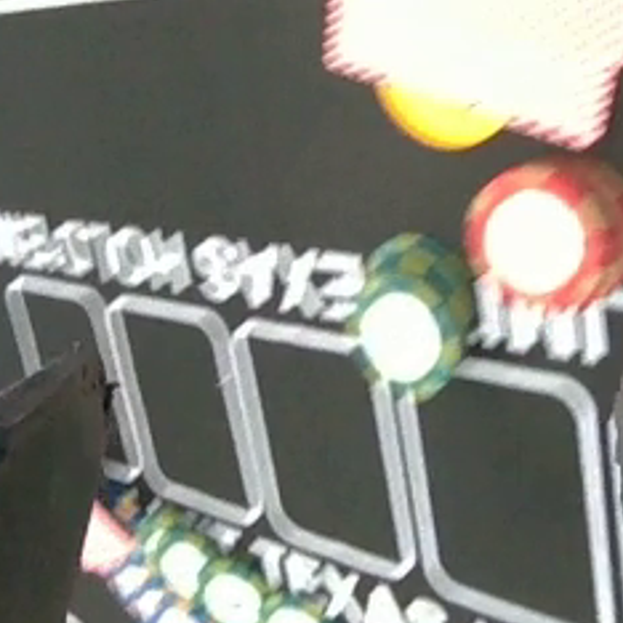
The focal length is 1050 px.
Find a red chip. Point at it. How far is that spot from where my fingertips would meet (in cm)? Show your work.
Where the fingertips would meet: at (355, 381), depth: about 14.9 cm
Red chip: at (557, 230), depth: about 27.0 cm
Forward = object depth - fingertip depth = 27.0 - 14.9 = 12.1 cm
Right of the fingertips: about 5.1 cm
Down from the fingertips: about -2.3 cm
Straight-line distance = sqrt(forward^2 + right^2 + down^2) = sqrt(12.1^2 + 5.1^2 + (-2.3)^2) = 13.3 cm
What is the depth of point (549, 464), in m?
0.32
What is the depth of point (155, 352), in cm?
44.0
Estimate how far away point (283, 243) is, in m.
0.36
